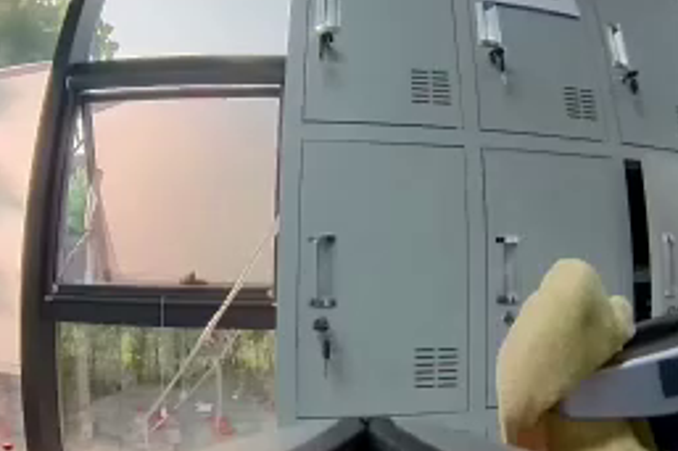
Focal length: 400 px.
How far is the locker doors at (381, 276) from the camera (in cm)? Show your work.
Actual size ≈ 25.0 cm
Opposite edges: (302, 276), (465, 276)
Apparent size = 465 − 302 = 163 px
Depth = focal length × actual size ÷ apparent size = 400 × 25.0 ÷ 163 = 61.3 cm
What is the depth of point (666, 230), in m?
0.591
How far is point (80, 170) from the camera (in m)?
1.344
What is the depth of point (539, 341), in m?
0.160
